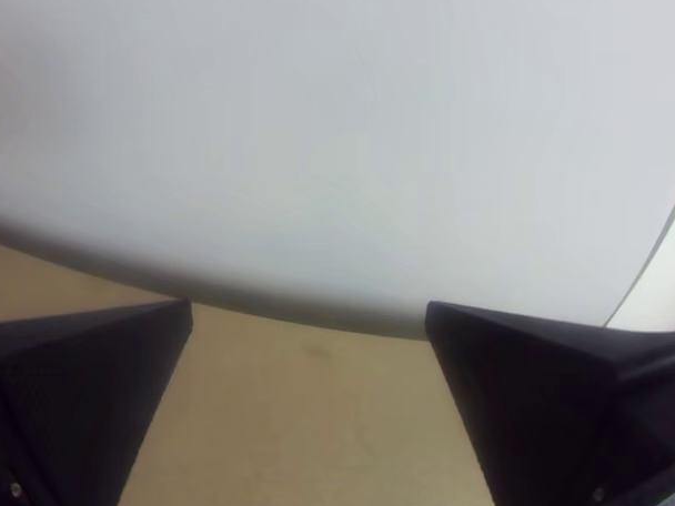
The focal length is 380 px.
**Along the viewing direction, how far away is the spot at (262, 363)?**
0.417 m

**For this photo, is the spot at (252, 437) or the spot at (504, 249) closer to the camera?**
the spot at (252, 437)

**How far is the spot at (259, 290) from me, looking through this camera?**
0.592 m

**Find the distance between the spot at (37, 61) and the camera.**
0.360 m

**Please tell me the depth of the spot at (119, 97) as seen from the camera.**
0.404 m

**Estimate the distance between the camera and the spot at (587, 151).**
0.441 m

